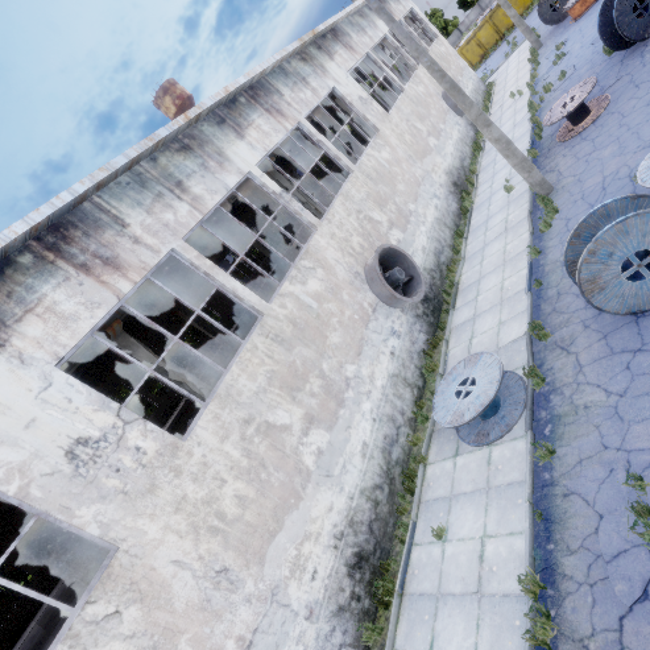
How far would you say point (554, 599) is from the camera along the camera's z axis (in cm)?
607

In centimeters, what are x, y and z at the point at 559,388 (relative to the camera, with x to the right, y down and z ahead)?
(492, 133, 850)

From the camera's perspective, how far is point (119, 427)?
7792 mm

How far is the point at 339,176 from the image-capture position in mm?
40472

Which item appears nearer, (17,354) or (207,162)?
(17,354)

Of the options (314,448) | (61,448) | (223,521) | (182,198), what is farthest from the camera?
(182,198)

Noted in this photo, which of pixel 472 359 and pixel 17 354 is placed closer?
pixel 17 354

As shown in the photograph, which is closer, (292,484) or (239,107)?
(292,484)

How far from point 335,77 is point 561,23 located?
19.1 metres

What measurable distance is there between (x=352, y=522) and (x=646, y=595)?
18.5ft

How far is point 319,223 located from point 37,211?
295 inches

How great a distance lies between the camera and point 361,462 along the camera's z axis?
10.3 m

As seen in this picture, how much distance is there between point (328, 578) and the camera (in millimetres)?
8585

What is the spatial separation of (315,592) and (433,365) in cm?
714

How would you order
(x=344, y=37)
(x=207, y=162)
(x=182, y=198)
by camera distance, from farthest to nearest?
(x=344, y=37) > (x=207, y=162) > (x=182, y=198)

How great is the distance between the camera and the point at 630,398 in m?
7.05

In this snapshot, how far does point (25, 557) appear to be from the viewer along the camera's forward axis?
66.2ft

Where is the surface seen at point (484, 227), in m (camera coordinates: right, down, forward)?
(6.48, -3.92, 16.80)

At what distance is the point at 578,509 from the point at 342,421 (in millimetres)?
5466

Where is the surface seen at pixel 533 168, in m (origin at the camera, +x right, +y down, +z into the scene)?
(6.94, -5.19, 13.77)

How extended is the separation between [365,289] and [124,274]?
6.95 m

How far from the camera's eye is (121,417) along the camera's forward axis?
790cm

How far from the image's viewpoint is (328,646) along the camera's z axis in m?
7.98
